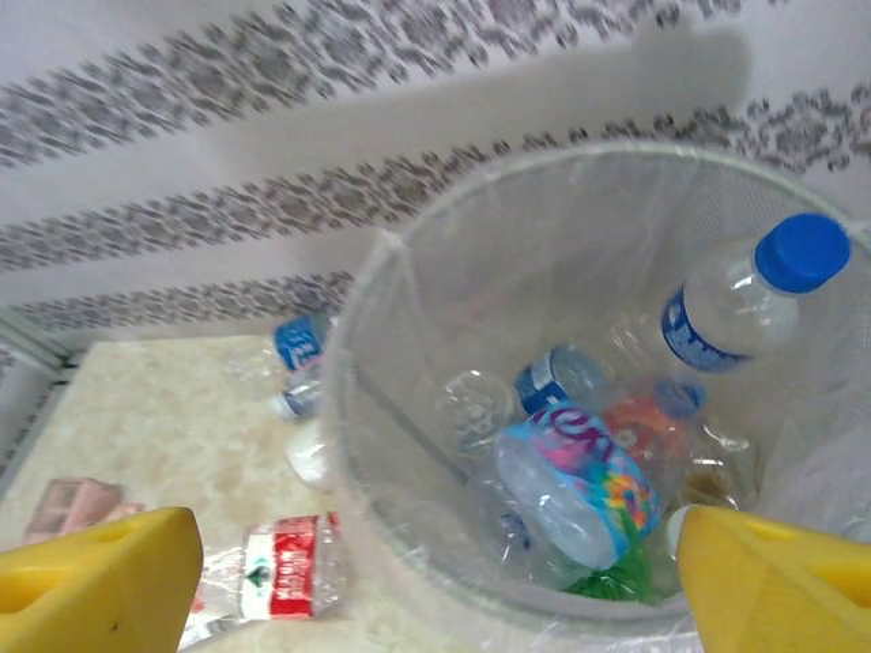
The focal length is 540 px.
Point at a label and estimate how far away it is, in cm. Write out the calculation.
Location: (687, 346)
Endpoints: (666, 307), (726, 370)
Apparent span = √((726 − 666)² + (370 − 307)²) = 87 px
True span ≈ 4.7 cm
Depth = focal length × true span ÷ apparent span = 540 × 4.7 ÷ 87 = 29.2 cm
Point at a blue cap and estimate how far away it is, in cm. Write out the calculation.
Location: (806, 250)
Endpoints: (779, 224), (826, 280)
Apparent span = √((826 − 779)² + (280 − 224)²) = 73 px
True span ≈ 3.1 cm
Depth = focal length × true span ÷ apparent span = 540 × 3.1 ÷ 73 = 22.9 cm
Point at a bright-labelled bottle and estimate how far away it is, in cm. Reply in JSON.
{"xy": [732, 313], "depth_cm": 26.5}
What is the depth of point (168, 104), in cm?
43.7
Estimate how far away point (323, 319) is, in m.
0.638
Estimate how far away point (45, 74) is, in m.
0.428
